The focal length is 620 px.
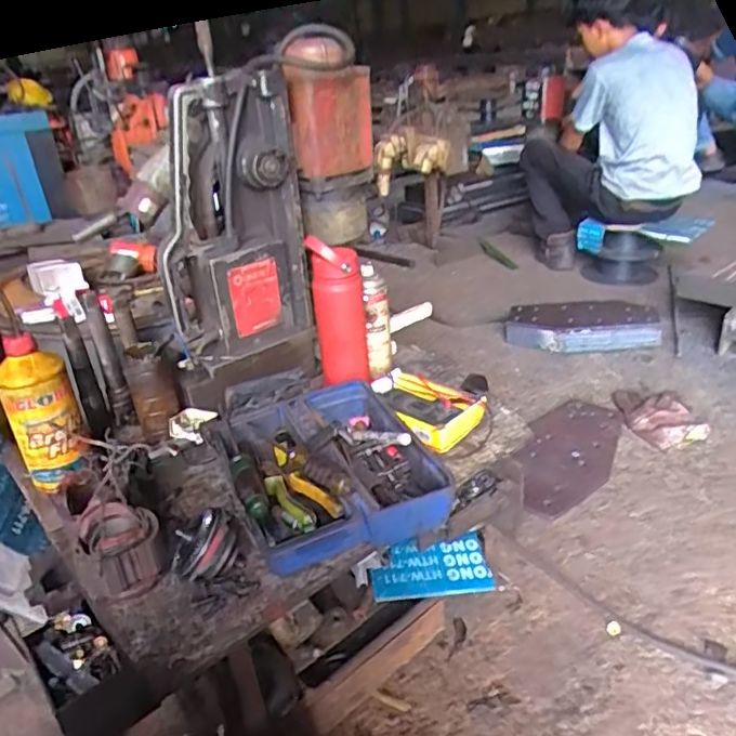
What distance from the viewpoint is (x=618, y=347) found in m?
1.754

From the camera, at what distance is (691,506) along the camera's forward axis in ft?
3.919

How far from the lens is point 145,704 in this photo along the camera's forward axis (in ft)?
2.023

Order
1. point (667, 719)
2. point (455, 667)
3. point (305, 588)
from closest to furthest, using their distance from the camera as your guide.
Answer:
1. point (305, 588)
2. point (667, 719)
3. point (455, 667)

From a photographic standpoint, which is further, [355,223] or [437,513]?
[355,223]

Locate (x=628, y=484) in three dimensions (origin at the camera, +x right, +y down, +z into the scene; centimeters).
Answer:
(52.8, 23.6, 126.2)

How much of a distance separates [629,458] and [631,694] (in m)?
0.564

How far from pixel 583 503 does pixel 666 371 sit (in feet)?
2.079

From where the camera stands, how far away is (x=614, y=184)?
2.152 metres

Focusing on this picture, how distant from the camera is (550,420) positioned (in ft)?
4.869

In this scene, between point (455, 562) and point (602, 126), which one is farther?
point (602, 126)

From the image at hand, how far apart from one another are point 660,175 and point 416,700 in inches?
74.19

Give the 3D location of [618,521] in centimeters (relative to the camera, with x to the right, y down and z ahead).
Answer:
(47.1, 28.8, 116.9)

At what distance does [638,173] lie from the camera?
6.855ft

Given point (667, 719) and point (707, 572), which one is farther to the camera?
point (707, 572)

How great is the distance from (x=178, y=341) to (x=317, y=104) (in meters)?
0.446

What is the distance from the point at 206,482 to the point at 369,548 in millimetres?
269

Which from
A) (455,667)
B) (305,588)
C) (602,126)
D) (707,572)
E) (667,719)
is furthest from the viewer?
(602,126)

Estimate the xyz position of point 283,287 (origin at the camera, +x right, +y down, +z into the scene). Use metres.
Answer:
(-0.141, -0.134, 1.031)

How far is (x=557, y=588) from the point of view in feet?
3.419

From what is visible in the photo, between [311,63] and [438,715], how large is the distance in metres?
0.987

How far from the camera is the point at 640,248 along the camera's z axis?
88.73 inches

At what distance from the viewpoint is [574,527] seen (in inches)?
45.81
